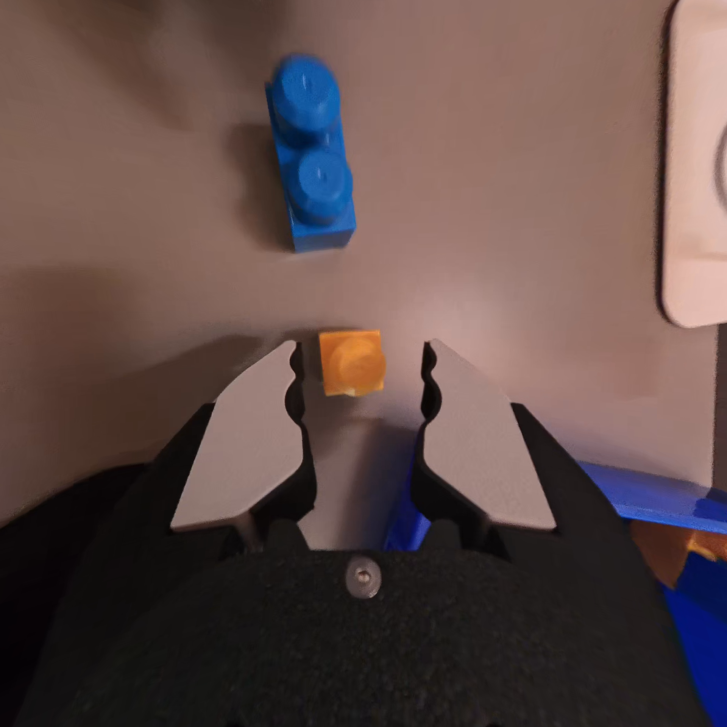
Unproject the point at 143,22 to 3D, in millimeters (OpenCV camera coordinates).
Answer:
(-109, -169, 151)

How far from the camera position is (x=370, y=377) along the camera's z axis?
140 mm

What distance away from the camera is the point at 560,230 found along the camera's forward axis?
209mm

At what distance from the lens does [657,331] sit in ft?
0.772

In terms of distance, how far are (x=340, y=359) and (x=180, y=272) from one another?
110 mm

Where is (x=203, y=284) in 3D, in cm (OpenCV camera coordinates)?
(-9.1, -4.5, 17.3)

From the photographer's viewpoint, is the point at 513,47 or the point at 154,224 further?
the point at 513,47

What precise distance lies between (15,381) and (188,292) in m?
0.101

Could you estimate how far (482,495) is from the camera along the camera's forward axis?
0.066 m

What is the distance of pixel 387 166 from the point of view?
7.18 inches

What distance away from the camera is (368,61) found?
0.172 meters

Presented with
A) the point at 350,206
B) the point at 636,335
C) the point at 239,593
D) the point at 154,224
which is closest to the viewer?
the point at 239,593

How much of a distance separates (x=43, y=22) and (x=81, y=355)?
0.521ft

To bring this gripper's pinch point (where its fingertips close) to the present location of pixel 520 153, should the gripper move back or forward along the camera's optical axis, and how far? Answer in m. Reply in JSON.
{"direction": "forward", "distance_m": 0.052}

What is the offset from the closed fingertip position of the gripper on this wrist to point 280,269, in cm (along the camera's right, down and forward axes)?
(-4.9, -4.7, 3.6)

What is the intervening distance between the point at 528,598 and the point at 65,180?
0.244m

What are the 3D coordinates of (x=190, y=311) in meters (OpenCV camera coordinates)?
(-0.099, -0.030, 0.174)

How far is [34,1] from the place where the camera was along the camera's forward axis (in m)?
0.143

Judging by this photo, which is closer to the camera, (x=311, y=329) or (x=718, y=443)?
(x=311, y=329)

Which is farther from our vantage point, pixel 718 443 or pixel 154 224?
pixel 718 443

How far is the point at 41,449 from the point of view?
16.9 cm

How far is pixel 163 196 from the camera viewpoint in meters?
0.164

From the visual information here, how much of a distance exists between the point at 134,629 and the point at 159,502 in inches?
0.93

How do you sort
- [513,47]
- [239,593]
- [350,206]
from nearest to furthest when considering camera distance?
[239,593], [350,206], [513,47]

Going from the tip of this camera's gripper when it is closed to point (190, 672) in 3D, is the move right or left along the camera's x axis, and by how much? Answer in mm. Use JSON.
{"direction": "left", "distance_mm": 23}

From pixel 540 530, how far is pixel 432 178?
0.195 meters

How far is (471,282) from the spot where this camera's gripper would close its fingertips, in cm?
10.3
